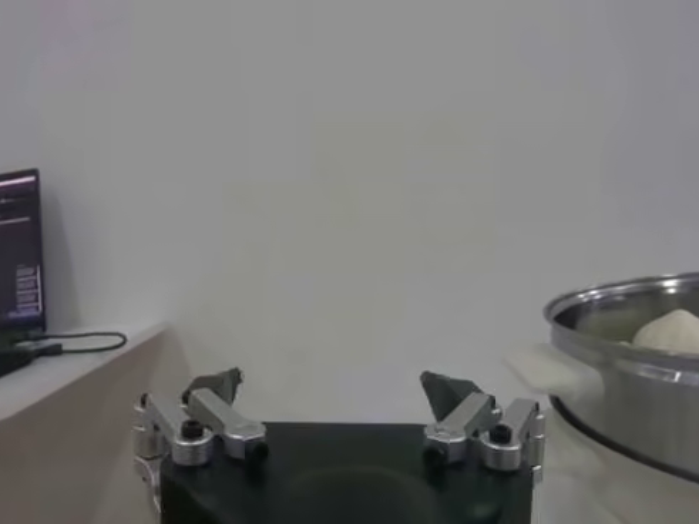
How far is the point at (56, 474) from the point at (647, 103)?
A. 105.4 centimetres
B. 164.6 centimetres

A

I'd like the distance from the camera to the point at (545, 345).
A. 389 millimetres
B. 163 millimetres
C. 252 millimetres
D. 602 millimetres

A

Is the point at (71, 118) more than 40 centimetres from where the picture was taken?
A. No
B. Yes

B

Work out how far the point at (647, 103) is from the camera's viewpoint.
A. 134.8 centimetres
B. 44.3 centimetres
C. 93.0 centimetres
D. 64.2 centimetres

D

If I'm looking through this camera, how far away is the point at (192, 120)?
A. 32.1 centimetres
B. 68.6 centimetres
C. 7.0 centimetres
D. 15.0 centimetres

B

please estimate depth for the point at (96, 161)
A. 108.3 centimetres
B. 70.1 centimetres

B

